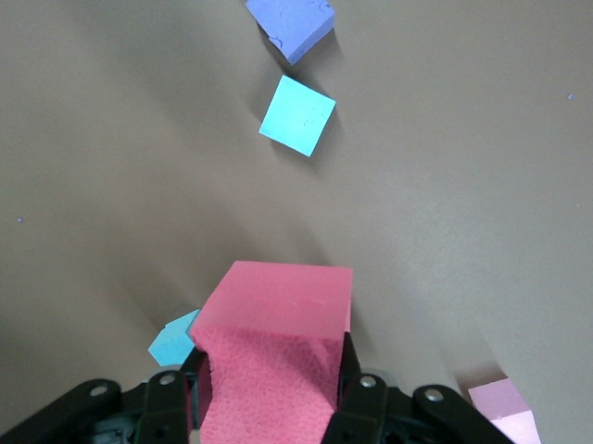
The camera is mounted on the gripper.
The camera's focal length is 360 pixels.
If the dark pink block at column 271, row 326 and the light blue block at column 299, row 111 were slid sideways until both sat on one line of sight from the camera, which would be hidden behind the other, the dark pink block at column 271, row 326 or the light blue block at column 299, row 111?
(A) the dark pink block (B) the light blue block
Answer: (B) the light blue block
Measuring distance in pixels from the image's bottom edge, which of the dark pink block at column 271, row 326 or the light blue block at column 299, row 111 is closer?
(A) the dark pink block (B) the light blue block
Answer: (A) the dark pink block
